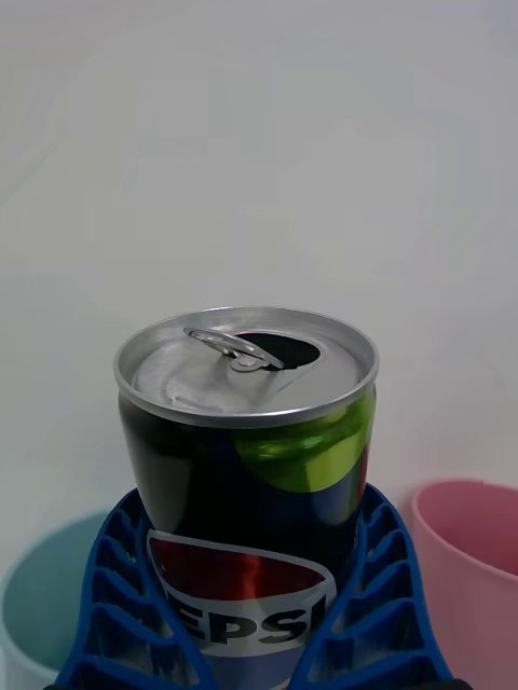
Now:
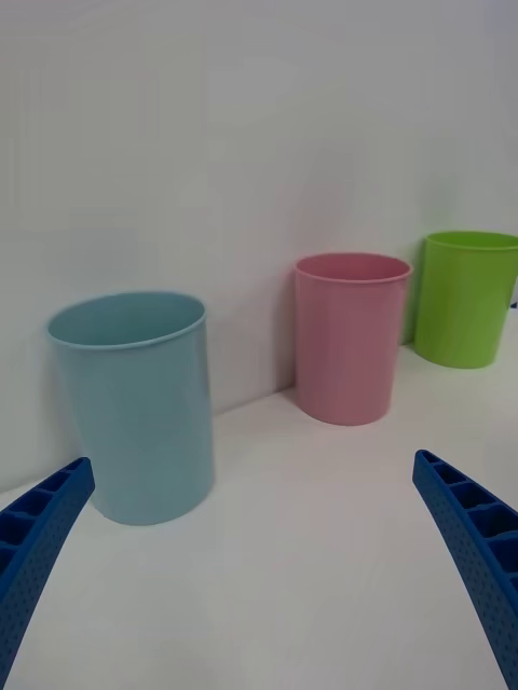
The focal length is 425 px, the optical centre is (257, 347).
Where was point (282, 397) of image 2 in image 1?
out of view
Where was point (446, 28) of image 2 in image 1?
out of view
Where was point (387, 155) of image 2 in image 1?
out of view
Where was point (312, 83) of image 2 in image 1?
[475, 267]
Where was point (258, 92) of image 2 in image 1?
[396, 274]
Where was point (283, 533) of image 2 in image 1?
out of view
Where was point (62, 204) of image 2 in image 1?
[102, 391]
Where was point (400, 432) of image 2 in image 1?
out of view
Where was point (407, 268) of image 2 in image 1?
out of view
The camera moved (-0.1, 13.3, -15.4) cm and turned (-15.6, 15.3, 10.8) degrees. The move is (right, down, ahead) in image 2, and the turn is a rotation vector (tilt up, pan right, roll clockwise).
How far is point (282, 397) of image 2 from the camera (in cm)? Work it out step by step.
Same point in image 1: out of view, so can't triangulate
Depth by eye ≈ 69.2 cm
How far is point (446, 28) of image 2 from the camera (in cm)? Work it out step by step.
Same point in image 1: out of view, so can't triangulate
Depth by eye ≈ 62.1 cm
